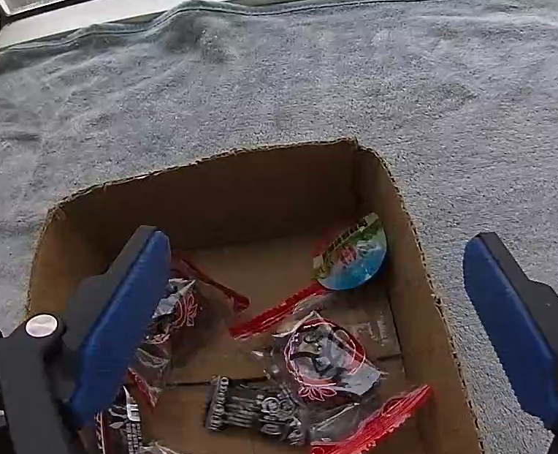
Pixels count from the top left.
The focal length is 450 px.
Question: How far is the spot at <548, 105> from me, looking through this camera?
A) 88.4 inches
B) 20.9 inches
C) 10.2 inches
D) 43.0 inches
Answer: C

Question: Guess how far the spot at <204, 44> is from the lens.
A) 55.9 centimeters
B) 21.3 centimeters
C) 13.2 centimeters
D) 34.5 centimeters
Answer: D

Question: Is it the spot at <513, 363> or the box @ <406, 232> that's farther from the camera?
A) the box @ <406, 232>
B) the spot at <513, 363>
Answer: A

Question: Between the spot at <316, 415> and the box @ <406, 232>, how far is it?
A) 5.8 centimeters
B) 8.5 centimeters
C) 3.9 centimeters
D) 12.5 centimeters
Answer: B

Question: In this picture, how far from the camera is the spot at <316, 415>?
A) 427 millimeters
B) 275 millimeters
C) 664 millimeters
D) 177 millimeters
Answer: D

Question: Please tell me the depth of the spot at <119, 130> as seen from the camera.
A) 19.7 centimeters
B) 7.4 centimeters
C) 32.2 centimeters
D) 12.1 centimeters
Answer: C

